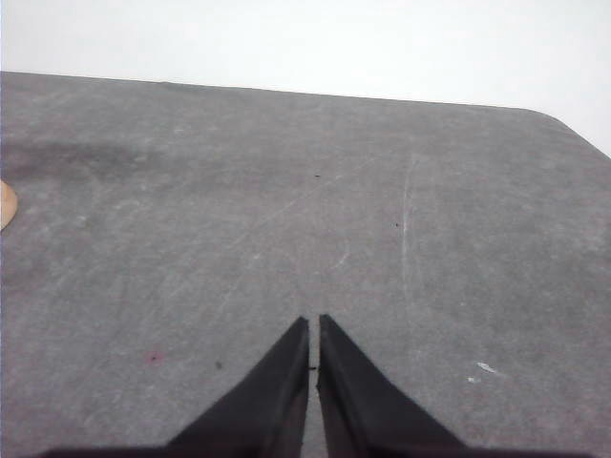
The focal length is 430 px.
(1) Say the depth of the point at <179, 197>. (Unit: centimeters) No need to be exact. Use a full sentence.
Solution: From the viewpoint of this photo, the point at <179, 197> is 39 centimeters away.
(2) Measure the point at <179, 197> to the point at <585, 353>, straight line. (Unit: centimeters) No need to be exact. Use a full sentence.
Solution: Between the point at <179, 197> and the point at <585, 353>, the distance is 33 centimeters.
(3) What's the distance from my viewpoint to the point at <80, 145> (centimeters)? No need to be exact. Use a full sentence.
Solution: The depth of the point at <80, 145> is 47 centimeters.
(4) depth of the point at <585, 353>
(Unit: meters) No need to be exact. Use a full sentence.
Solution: Measured from the camera, the point at <585, 353> is 0.27 meters away.
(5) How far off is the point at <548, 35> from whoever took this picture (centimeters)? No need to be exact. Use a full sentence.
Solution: The z-distance from the camera to the point at <548, 35> is 64 centimeters.
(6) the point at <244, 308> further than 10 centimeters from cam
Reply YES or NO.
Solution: YES
